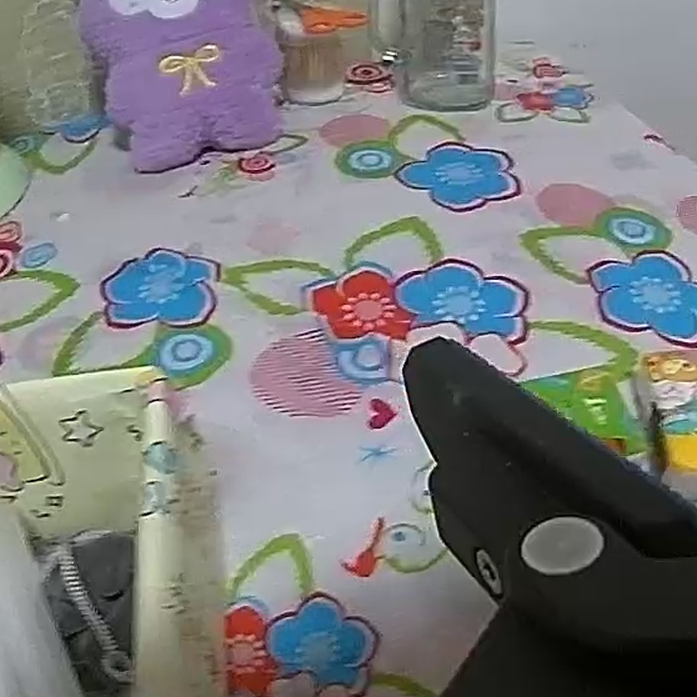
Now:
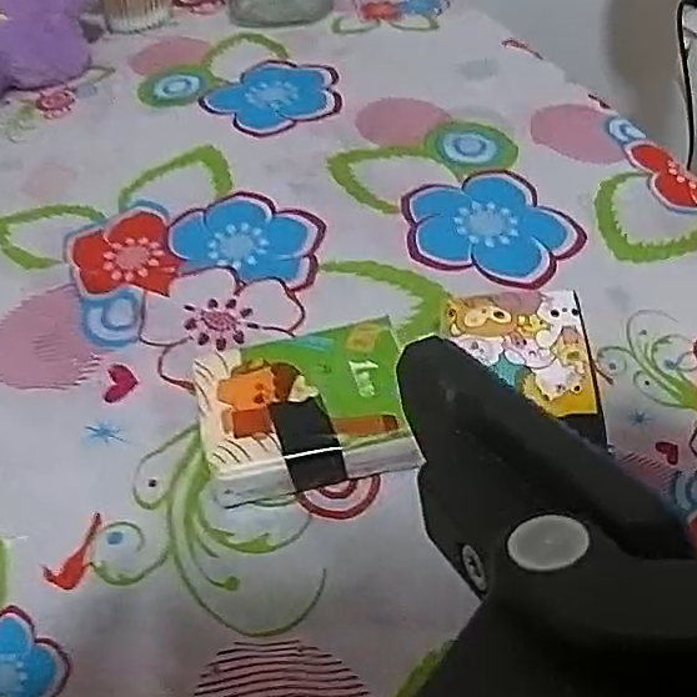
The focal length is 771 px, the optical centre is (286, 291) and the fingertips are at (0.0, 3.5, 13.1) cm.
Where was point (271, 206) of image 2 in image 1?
[480, 273]
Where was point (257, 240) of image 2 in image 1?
[475, 300]
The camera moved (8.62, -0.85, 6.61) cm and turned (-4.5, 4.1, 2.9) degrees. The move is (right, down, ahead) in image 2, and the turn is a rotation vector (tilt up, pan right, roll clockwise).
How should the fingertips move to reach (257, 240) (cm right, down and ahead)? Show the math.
Same point in image 1: (475, 300)
Lens distortion: small
Corrected for the turn = (475, 300) rotated by (4.5, -4.1, -2.9) degrees = (417, 232)
Parallax in x = 417 − 257 = 160 px
Pixels from centre = 417 − 286 = 131 px
Depth = (focal length × move right − pixels from centre × move ahead) ÷ parallax = (771 × 8.62 − 131 × 6.61) ÷ 160 = (6646.02 − 865.91) ÷ 160 = 5780.11 ÷ 160 = 36.1 cm
Right of the camera = (x − centre x) × depth ÷ focal length = (257 − 286) × 36.1 ÷ 771 = -1.4 cm
Down from the camera = (y − centre y) × depth ÷ focal length = (240 − 291) × 36.1 ÷ 771 = -2.4 cm
From the fingertips = (right, down, depth) − fingertips = (-1.4, -2.4, 36.1) − (0.0, 3.5, 13.1) = (-1.4, -5.9, 23.0) cm
Between the fingers? no
